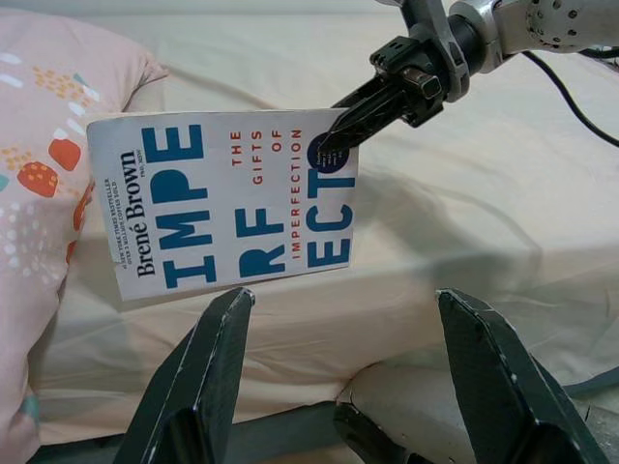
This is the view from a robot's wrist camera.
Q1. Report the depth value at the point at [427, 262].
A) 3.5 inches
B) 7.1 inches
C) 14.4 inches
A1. C

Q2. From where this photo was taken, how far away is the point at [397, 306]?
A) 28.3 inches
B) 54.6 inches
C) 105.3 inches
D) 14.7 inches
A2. D

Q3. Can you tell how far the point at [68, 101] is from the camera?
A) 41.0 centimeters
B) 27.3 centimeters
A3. A

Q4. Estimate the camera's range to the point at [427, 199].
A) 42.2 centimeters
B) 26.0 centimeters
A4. A

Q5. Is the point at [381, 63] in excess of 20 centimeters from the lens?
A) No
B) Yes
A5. B

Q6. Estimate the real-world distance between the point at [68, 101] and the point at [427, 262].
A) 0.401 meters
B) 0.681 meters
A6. A

